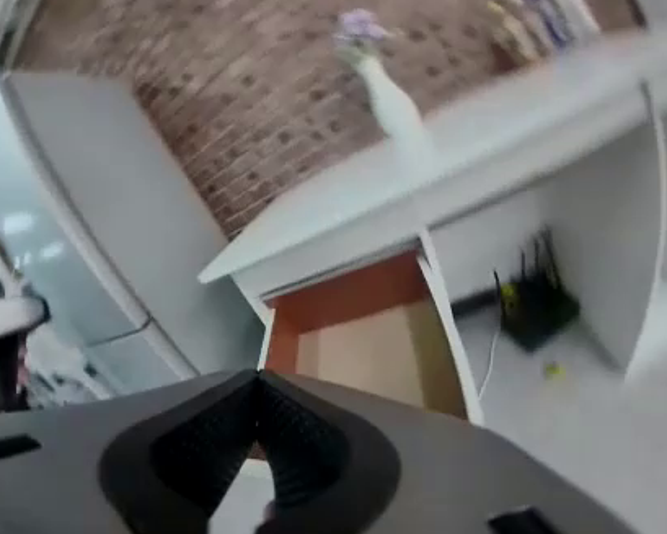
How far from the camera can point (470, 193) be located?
329mm

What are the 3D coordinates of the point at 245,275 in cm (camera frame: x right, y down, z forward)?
(-15.0, 1.5, 40.8)

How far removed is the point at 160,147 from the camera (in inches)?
27.82

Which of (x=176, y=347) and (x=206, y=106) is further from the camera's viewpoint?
(x=206, y=106)

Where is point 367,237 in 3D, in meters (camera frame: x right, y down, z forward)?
(0.049, -0.041, 0.361)

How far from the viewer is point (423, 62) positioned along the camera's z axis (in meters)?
0.66

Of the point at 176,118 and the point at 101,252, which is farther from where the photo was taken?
the point at 176,118

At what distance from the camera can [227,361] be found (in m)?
0.69

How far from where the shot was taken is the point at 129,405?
5.2 centimetres

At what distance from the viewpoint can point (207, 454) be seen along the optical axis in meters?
0.07

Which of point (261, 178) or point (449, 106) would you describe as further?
point (261, 178)

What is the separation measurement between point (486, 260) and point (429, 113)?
517mm

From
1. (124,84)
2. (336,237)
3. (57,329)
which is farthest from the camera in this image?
(124,84)

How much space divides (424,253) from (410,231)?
0.05m

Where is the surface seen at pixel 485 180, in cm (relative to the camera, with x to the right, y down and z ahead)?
(21.0, -11.1, 31.9)

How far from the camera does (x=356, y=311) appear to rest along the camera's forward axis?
471 mm

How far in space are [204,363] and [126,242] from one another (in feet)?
1.28

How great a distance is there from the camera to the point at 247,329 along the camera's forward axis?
2.760 feet

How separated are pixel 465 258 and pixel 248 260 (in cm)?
76.8

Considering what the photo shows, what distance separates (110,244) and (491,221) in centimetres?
109.3

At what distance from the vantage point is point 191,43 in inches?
23.45

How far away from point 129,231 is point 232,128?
52.7 cm

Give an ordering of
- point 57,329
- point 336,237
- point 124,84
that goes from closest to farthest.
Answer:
point 336,237 → point 57,329 → point 124,84
